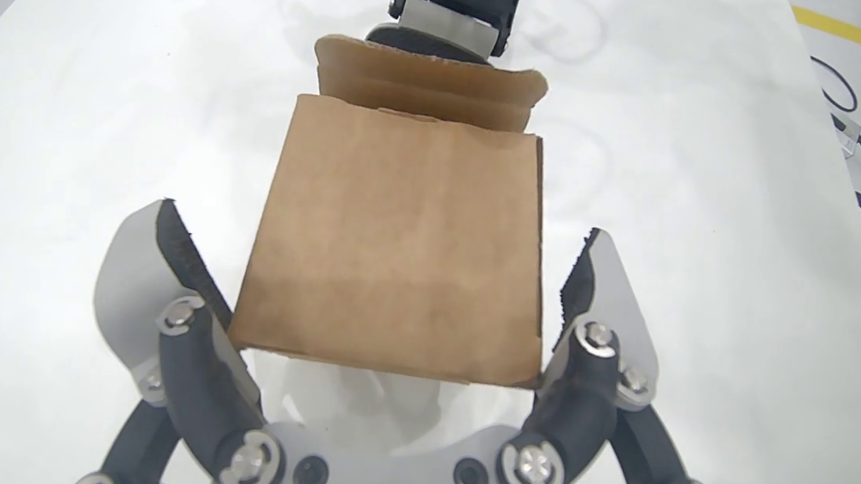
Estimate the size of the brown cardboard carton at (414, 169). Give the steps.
Real size ≈ 9.2 cm
Endpoints: (381, 370), (433, 58)
Size in pixels = √((433 − 381)² + (370 − 58)²) = 316 px
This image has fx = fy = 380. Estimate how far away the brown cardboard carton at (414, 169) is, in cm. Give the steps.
Distance from the camera = focal length × real size / size in pixels = 380 × 9.2 / 316 = 11.1 cm
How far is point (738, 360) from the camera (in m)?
0.181
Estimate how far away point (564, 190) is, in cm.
21.2
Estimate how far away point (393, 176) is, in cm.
11.8
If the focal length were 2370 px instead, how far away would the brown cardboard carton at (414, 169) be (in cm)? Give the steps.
Distance from the camera = focal length × real size / size in pixels = 2370 × 9.2 / 316 = 69.0 cm
